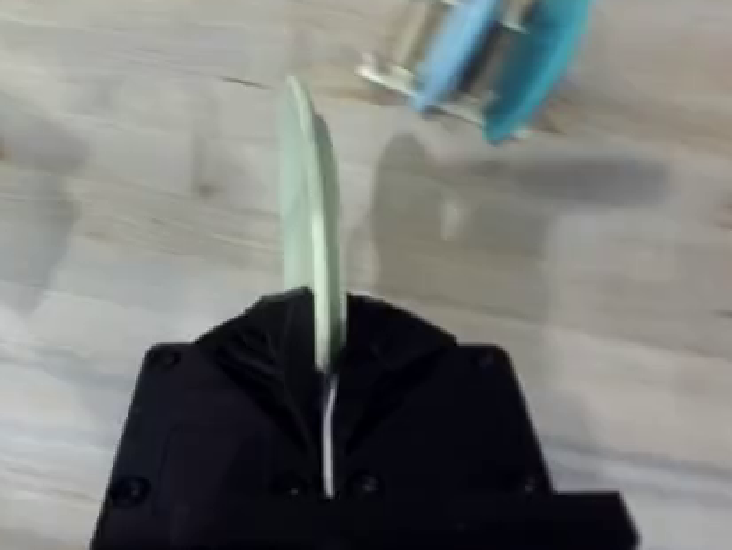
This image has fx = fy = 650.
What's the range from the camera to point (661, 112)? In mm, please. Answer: 465
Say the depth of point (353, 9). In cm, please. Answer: 46.4
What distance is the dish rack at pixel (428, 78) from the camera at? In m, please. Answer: 0.406
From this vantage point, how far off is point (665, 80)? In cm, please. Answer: 46.3
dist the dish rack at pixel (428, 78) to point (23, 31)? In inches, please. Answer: 12.3
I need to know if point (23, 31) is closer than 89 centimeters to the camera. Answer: yes
